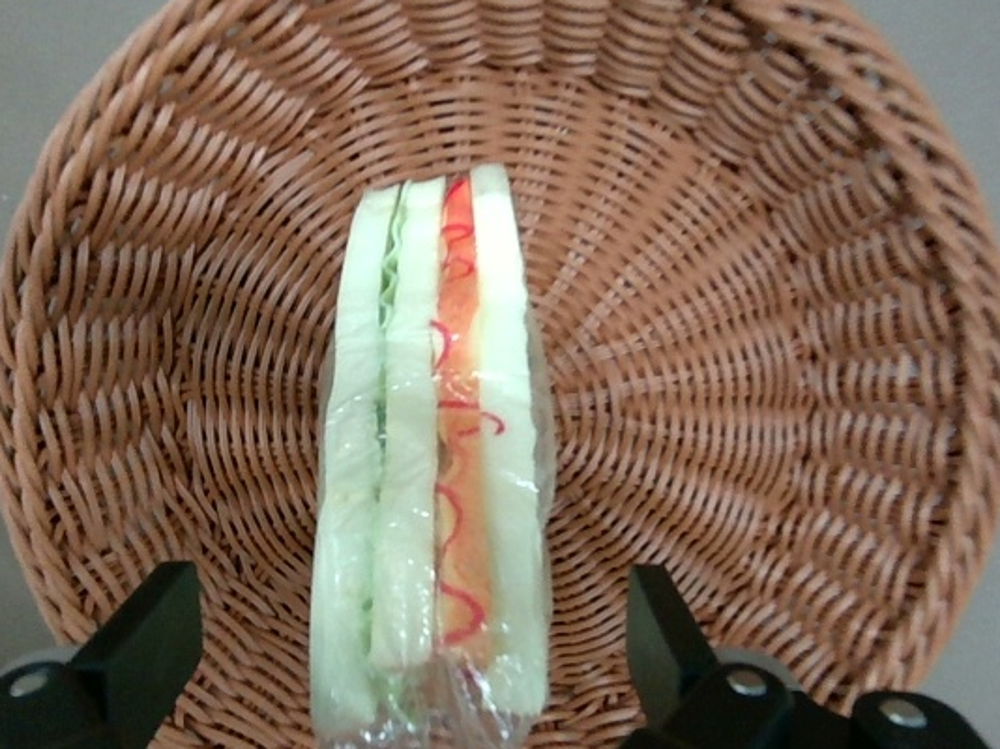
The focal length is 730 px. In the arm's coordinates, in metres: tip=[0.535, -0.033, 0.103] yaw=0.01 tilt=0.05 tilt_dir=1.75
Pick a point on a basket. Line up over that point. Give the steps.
Basket: at (764, 268)
Spot straight below the gripper: (419, 575)
Offset right in the picture ≈ 0.110 m
Offset up in the picture ≈ 0.065 m
Picture right, in the arm's axes = (cos(yaw), sin(yaw)) = (cos(0.01), sin(0.01)) = (1.000, 0.010)
Picture up, in the arm's axes = (-sin(yaw), cos(yaw)) = (-0.010, 1.000)
Move = offset right × picture right + offset up × picture up = 0.110 × (1.000, 0.010) + 0.065 × (-0.010, 1.000) = (0.109, 0.066) m
New position = tip + move = (0.535, -0.033) + (0.109, 0.066) = (0.644, 0.033) m
Length of the move = √(0.109² + 0.066²) = 0.127 m
Lined up already (within 0.02 m)? 0.127 ≥ 0.02, so no
